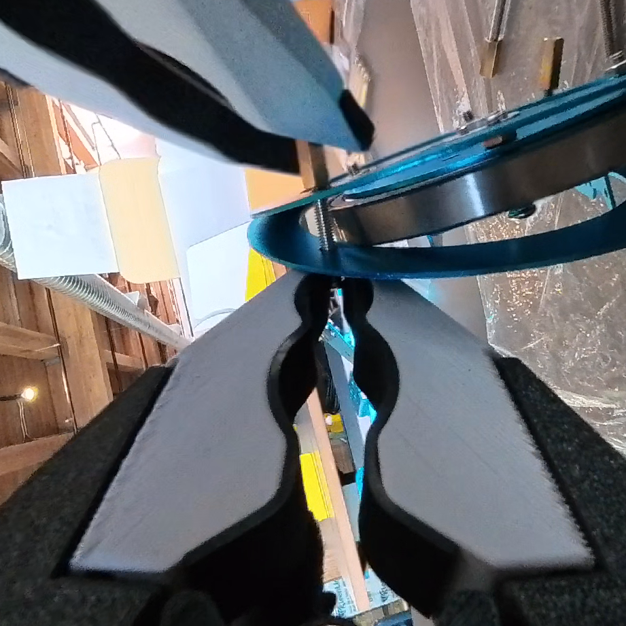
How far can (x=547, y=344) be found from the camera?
237 mm

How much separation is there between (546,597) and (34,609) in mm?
56

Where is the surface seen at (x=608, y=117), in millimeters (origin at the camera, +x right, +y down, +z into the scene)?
(51, -34, 92)

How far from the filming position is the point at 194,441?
3.17 inches

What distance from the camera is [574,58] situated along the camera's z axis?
17.9 centimetres

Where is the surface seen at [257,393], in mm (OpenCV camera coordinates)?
(-9, 13, 89)

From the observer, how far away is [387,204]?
0.107 m

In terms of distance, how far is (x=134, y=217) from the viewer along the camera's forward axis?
1426 mm

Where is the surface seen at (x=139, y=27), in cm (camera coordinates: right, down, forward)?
(-2.9, -4.9, 9.5)

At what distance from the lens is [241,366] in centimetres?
9.5

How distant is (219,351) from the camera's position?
98 mm

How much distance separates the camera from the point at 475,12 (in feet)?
0.756

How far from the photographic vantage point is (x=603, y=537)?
66mm
